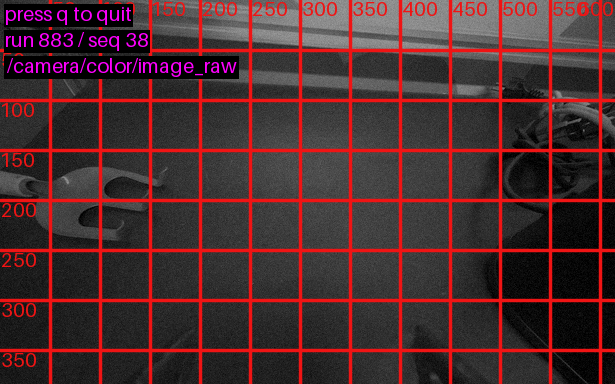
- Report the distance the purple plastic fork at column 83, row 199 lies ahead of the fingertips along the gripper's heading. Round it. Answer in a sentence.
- Depth-wise, along the approach, the purple plastic fork at column 83, row 199 lies in front of the fingers by 0.10 m.
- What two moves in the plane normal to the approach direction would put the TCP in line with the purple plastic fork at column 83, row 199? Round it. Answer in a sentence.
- Aiming the tool tip at the purple plastic fork at column 83, row 199 without moving forward requires 0.19 m left and 0.00 m up.
